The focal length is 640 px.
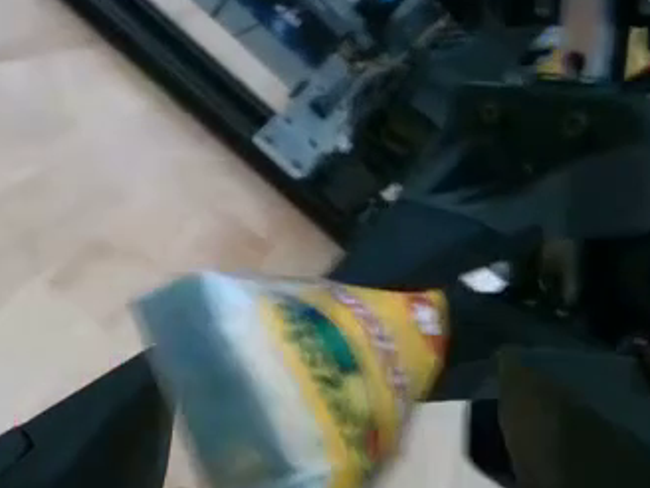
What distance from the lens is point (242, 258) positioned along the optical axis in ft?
1.44

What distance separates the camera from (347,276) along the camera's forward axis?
0.14 meters

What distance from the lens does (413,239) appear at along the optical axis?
0.472ft

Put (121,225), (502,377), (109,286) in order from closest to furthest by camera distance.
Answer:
(502,377) → (109,286) → (121,225)

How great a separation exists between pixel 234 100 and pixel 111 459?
493 millimetres

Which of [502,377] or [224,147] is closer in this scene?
[502,377]

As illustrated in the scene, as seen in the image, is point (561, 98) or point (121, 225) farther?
point (121, 225)

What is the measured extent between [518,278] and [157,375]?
13.0 cm

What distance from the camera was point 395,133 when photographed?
0.52 metres

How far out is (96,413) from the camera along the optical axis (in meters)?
0.08

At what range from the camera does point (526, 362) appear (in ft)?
0.33

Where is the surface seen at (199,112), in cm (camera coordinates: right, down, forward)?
(-10.2, -10.6, 51.1)

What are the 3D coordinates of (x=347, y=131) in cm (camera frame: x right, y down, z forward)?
(1.8, -9.3, 53.7)

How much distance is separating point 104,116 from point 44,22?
9.5 cm

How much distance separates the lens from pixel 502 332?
166mm

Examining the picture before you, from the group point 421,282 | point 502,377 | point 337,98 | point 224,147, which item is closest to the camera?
point 502,377

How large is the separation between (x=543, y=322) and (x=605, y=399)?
9.5cm

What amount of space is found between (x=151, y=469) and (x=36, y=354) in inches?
9.08

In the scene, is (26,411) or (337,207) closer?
(26,411)

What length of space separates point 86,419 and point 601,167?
0.409 ft

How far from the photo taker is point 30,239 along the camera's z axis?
33.0 cm

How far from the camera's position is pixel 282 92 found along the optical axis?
639mm

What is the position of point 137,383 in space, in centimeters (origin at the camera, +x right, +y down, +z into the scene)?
(-2.6, 1.9, 8.7)
